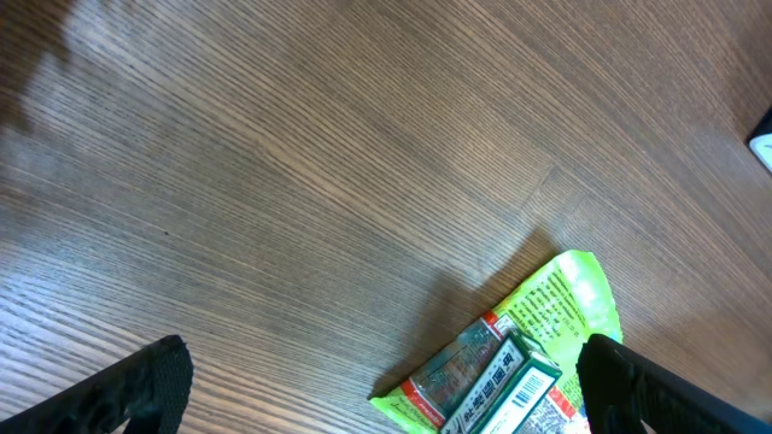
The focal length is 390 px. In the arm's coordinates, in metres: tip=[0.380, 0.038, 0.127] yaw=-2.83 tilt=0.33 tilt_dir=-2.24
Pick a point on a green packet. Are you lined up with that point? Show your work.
Green packet: pixel (559, 306)
Going straight down, the gripper lands at: (318, 211)
Offset right in the image ≈ 0.160 m
Offset up in the image ≈ -0.073 m
Image right, in the arm's axes = (cos(yaw), sin(yaw)) = (cos(-2.83), sin(-2.83)) = (-0.952, -0.307)
Image up, in the arm's axes = (-sin(yaw), cos(yaw)) = (0.307, -0.952)
Move = offset right × image right + offset up × image up = 0.160 × (-0.952, -0.307) + (-0.073) × (0.307, -0.952) = (-0.175, 0.020) m
Goal = tip + move = (0.380, 0.038) + (-0.175, 0.020) = (0.205, 0.058) m
Distance to move = √((-0.175)² + 0.020²) = 0.176 m
Lined up (within 0.02 m)? 0.176 ≥ 0.02, so no
